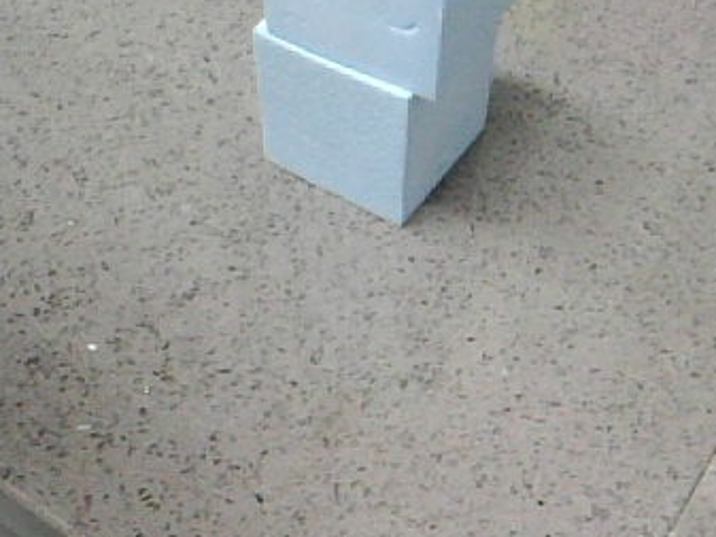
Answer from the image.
Along the camera's viewing axis, the point at (60, 402) is 318 millimetres out.
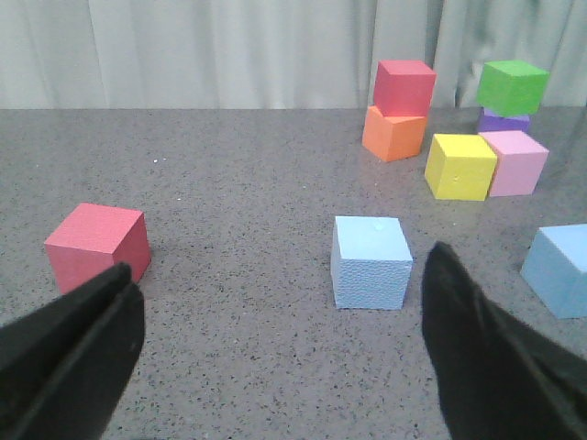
Along the camera's viewing axis, the point at (94, 401) is 82 millimetres out.
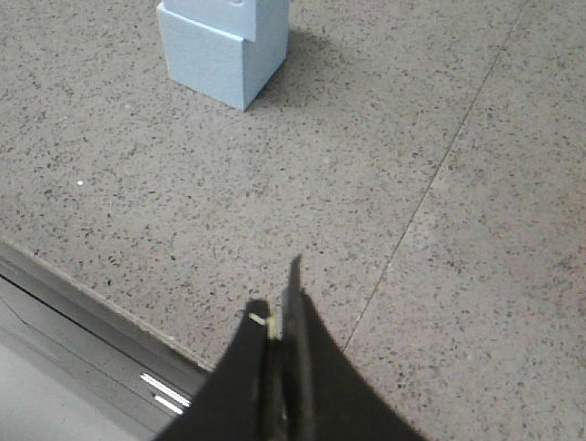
Along the camera's viewing axis, the point at (0, 80) is 352 millimetres out.
